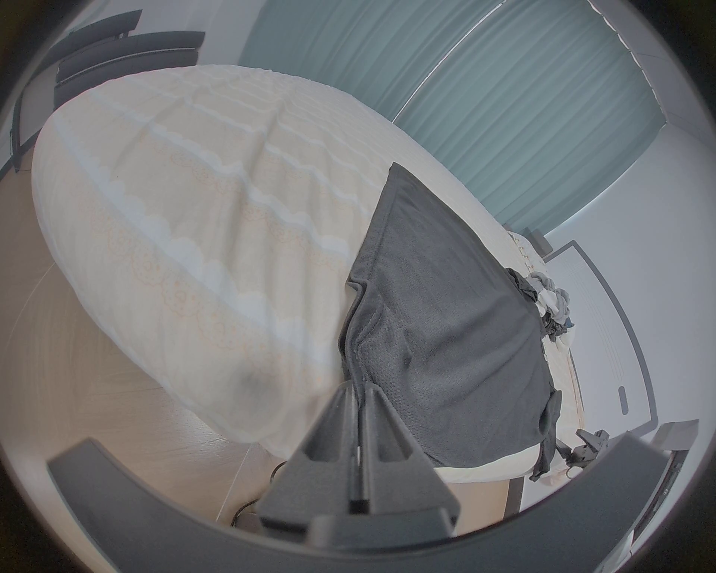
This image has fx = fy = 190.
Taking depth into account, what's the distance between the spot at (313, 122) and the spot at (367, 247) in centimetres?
28.8cm.

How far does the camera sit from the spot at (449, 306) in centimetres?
18.9cm.

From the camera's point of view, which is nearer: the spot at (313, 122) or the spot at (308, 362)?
The spot at (308, 362).

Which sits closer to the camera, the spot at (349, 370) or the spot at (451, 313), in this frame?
The spot at (349, 370).

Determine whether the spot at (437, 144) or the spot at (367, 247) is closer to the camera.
The spot at (367, 247).

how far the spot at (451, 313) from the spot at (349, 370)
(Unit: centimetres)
13.0cm.

